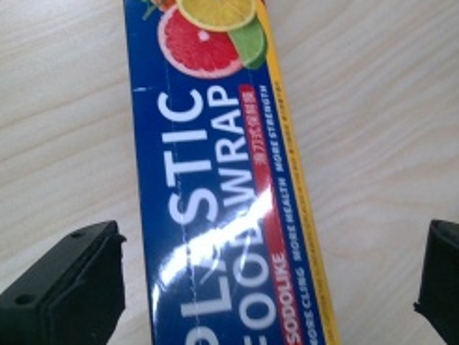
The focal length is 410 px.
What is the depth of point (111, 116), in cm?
18.2
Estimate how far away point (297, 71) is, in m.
0.206
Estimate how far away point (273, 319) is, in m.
0.113
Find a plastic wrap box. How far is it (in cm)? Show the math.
Pixel: (230, 275)
Edges: (143, 227), (308, 212)
Size in the image = √((308 - 143)² + (227 - 212)²) = 166 px
Real size ≈ 5.0 cm
Depth = focal length · real size / size in the image = 410 · 5.0 / 166 = 12.3 cm
